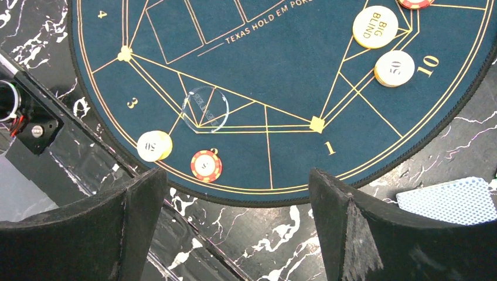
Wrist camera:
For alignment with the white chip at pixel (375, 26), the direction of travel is right.
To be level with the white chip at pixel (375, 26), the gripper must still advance 0.216 m.
